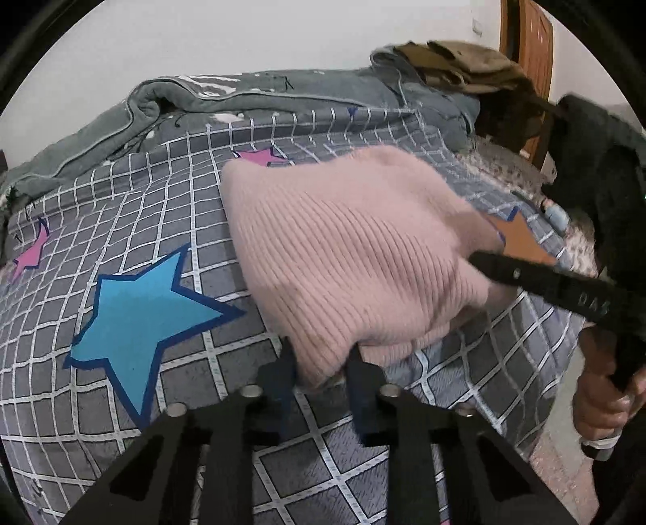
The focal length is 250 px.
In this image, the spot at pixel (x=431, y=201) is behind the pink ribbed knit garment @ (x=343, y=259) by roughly 4.3 cm.
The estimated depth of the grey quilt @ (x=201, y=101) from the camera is 37.7 cm.
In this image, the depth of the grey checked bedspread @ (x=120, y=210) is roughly 28.7 cm.
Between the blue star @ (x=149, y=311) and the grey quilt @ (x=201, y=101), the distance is 46.7 cm.
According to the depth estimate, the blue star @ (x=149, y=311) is 16.1 cm from the camera.
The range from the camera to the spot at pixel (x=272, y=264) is 12.9 cm.
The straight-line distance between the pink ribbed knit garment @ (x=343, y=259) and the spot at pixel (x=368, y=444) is 8.7 cm.
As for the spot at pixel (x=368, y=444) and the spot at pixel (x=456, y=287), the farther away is the spot at pixel (x=456, y=287).
